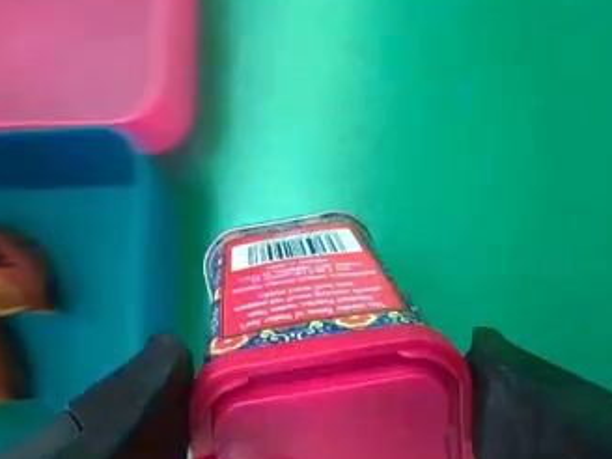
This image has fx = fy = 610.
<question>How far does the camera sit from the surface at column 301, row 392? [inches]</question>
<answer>3.7 inches</answer>
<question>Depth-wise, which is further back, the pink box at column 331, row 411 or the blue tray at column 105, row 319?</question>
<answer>The blue tray</answer>
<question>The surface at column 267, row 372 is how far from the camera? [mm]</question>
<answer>93 millimeters</answer>
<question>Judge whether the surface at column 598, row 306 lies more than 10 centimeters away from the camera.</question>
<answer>Yes</answer>
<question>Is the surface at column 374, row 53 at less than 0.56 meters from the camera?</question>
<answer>Yes</answer>
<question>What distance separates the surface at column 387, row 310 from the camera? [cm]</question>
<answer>10.5 centimeters</answer>
